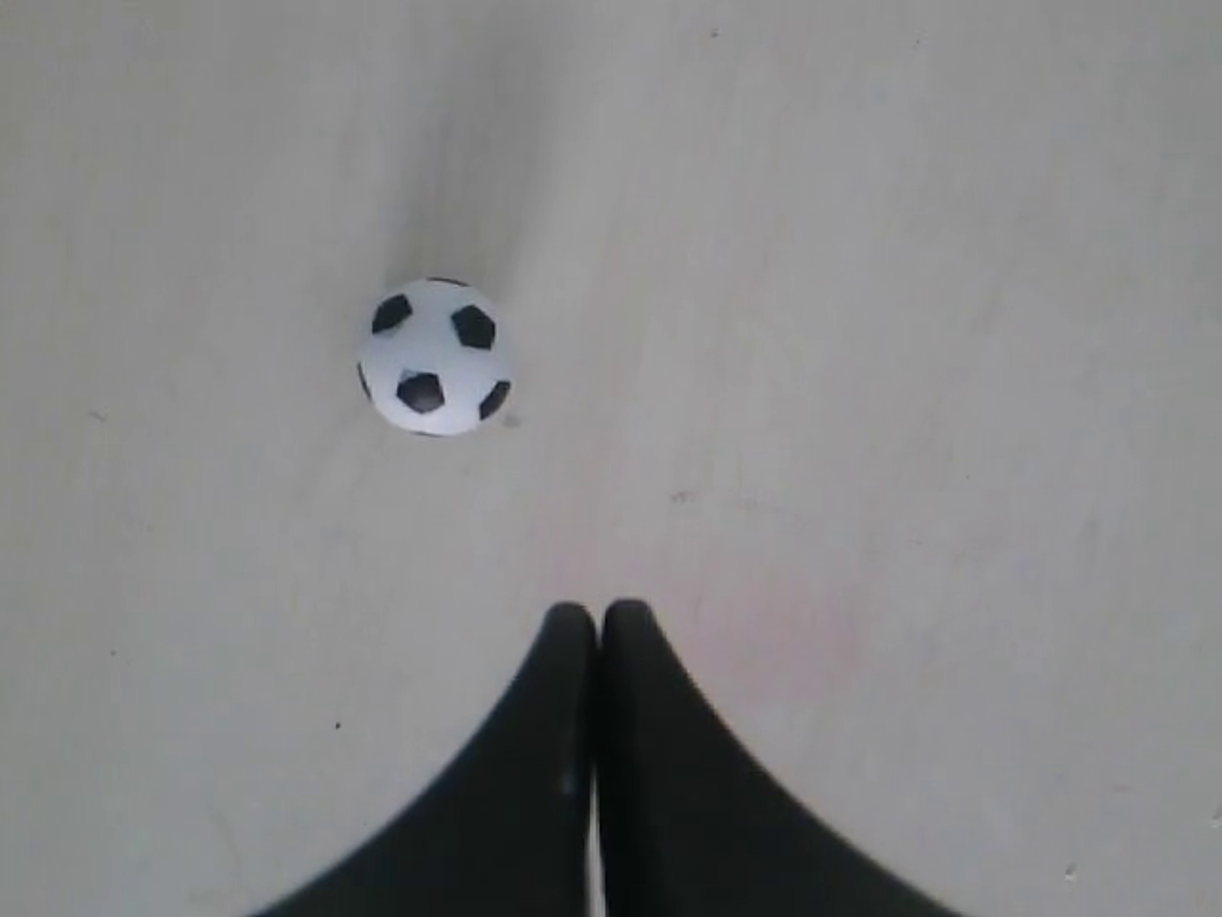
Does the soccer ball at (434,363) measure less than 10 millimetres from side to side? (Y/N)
N
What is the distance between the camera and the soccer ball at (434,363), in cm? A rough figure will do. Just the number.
19
